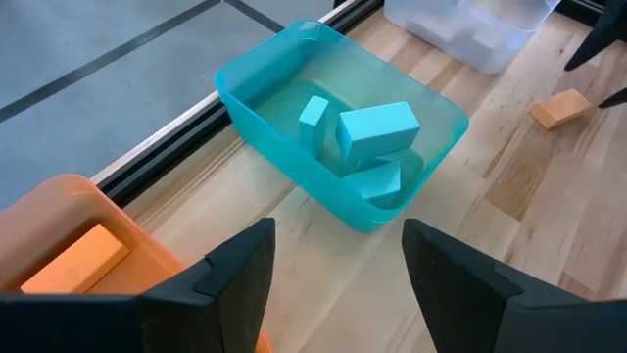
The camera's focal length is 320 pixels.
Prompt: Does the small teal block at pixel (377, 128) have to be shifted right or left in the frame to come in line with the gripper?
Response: Left

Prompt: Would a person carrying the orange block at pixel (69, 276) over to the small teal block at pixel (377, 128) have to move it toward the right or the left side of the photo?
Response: Right

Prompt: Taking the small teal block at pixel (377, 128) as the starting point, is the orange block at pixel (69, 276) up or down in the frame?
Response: Down

